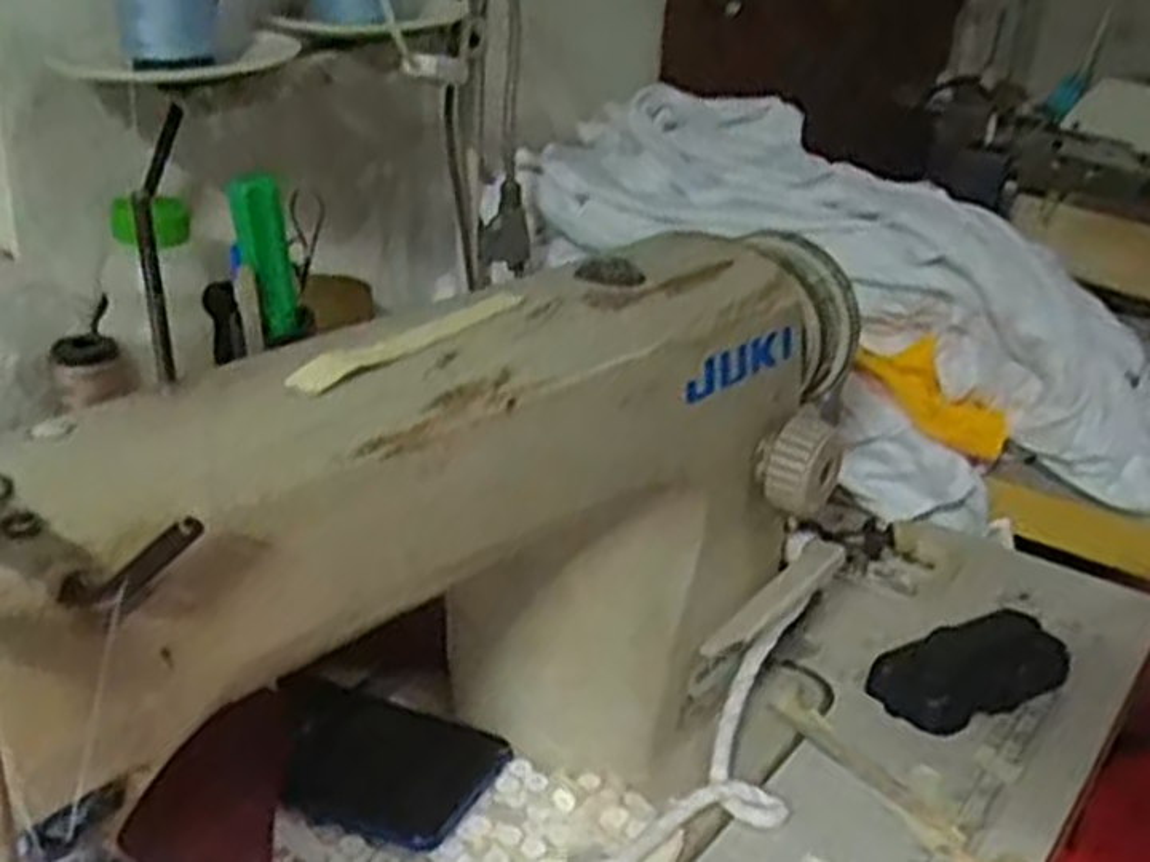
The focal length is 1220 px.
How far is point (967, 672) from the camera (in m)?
0.602
